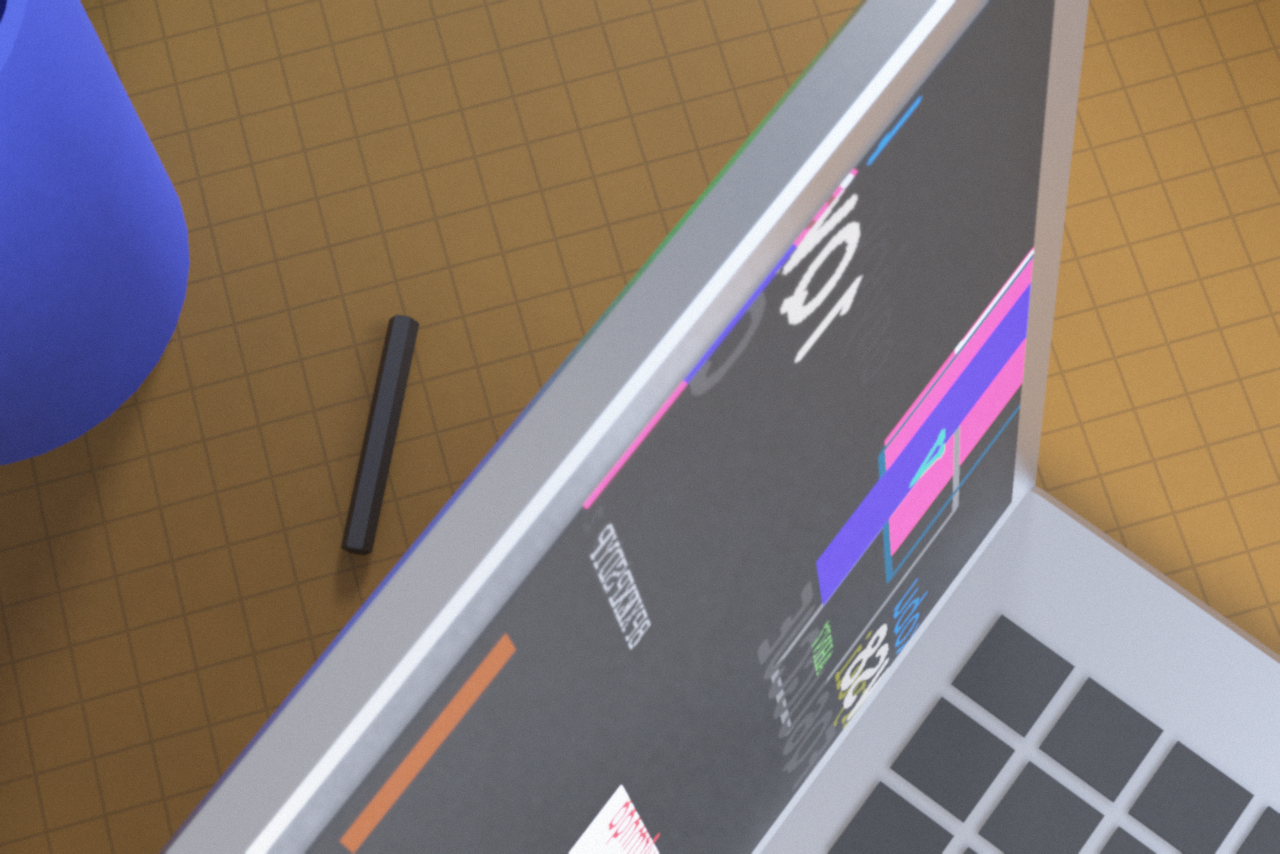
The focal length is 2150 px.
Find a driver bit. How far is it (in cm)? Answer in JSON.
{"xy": [380, 435], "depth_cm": 41.0}
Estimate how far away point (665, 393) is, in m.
0.213
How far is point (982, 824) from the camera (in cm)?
38.0
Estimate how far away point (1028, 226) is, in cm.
29.2
